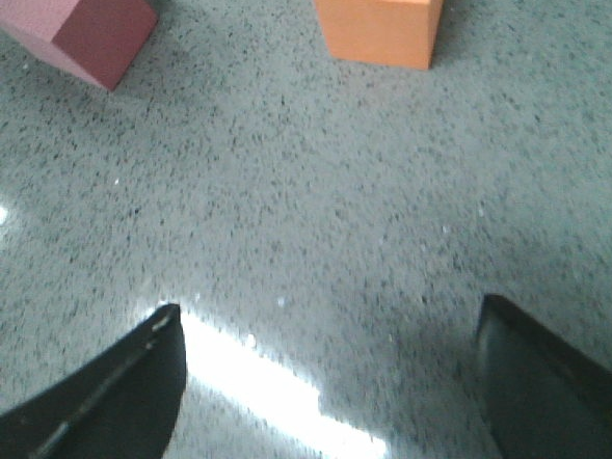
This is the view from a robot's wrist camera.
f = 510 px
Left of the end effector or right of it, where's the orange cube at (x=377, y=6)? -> Right.
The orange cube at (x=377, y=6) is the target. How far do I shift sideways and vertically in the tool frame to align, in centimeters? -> Right by 2.0 cm, then up by 7.0 cm.
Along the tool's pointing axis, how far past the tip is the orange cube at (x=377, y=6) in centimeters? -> Roughly 17.1 cm.
